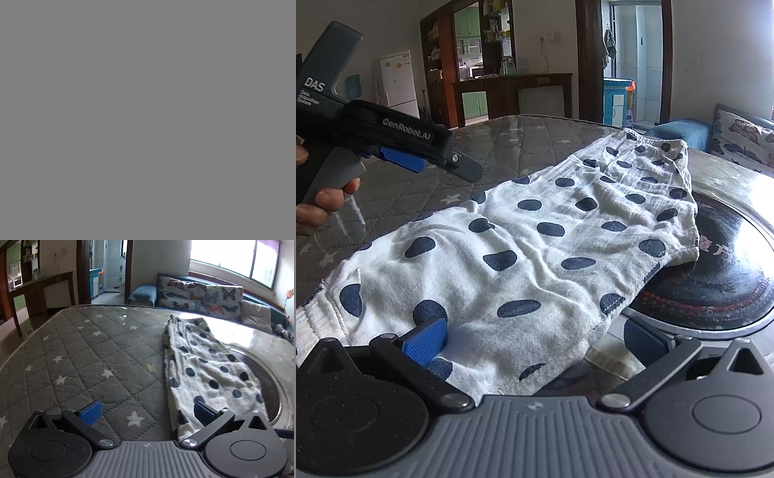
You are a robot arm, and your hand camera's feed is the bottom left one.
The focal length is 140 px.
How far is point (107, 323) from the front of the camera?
39.4 cm

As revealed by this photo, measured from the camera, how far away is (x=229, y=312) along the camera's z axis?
1.552m

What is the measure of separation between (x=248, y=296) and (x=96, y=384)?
2.260 metres

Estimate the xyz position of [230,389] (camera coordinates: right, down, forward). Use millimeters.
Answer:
(151, 53, 224)

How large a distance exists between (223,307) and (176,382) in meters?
1.747

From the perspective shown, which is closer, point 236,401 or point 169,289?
point 236,401

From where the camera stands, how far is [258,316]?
4.857 ft

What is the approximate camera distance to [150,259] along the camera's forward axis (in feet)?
5.117

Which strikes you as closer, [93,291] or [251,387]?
[251,387]

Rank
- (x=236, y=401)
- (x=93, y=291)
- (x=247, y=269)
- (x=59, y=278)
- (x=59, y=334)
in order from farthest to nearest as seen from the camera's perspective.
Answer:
1. (x=93, y=291)
2. (x=247, y=269)
3. (x=59, y=278)
4. (x=59, y=334)
5. (x=236, y=401)

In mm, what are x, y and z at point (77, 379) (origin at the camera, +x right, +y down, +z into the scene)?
(-119, 33, 223)

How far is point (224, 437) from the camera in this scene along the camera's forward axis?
0.057m

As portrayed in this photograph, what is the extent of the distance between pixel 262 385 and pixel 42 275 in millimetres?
2889

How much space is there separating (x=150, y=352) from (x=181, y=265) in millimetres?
1826

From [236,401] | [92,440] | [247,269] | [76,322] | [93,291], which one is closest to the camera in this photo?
[92,440]

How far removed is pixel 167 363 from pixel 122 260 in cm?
403.2

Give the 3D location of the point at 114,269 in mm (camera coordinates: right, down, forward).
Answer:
(-891, -2498, 3334)

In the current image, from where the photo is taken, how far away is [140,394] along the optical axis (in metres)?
0.211

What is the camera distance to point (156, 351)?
0.983 ft

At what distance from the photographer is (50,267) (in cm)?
158.6

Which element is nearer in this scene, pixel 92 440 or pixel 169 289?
pixel 92 440

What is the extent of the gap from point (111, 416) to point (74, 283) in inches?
91.95

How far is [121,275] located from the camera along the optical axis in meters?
3.407
